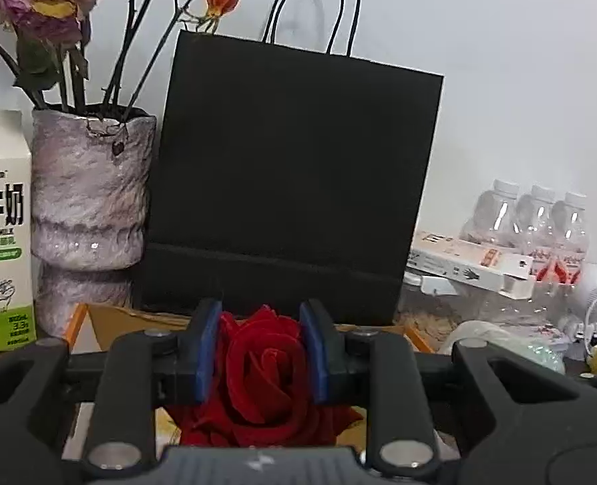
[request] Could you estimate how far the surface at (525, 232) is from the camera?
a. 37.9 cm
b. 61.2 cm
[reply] b
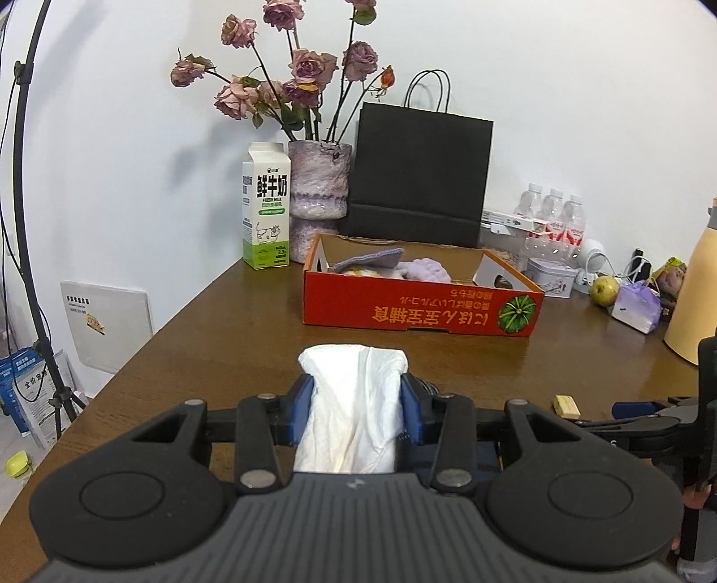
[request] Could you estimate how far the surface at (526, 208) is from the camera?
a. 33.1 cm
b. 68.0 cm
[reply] b
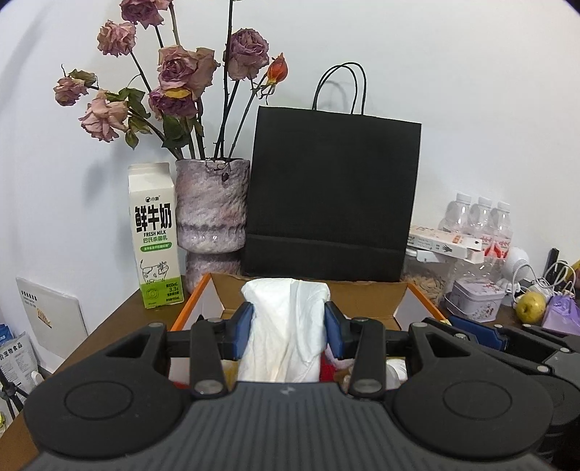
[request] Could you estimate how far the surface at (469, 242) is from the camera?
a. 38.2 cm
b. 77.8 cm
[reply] a
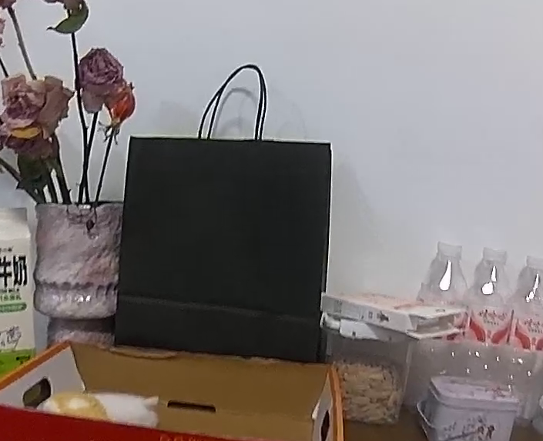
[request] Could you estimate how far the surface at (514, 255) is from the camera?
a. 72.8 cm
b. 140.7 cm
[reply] a
